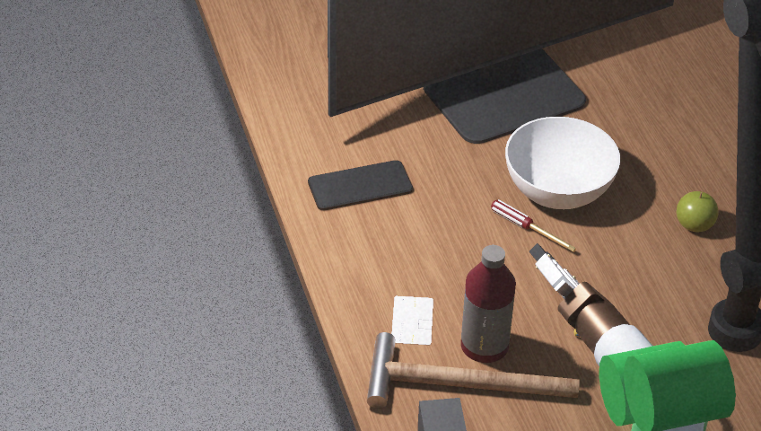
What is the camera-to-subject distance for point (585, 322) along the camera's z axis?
6.037ft

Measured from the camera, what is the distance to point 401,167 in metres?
2.511

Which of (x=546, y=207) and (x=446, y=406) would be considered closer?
(x=446, y=406)

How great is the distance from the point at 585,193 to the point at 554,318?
7.81 inches

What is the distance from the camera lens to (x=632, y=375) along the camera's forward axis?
5.283 ft

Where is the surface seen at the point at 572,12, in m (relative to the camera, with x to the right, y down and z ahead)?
(0.296, -0.314, 2.589)

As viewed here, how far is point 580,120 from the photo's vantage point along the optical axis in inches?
98.45

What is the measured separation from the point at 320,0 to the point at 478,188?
51.3 centimetres

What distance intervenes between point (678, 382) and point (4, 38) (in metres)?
2.542

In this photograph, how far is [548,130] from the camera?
2.515 meters

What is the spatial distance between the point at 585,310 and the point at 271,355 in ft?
4.463

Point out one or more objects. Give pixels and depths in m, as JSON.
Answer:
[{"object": "phone", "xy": [360, 185], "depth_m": 2.481}, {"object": "monitor", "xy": [465, 56], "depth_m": 2.539}]

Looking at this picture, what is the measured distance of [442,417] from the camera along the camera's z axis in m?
2.114

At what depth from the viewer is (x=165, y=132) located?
11.696ft

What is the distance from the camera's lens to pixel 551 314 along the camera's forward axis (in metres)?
2.317

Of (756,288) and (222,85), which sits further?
(222,85)

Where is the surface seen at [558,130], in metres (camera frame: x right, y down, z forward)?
(0.267, -0.127, 2.516)

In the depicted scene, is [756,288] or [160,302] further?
[160,302]
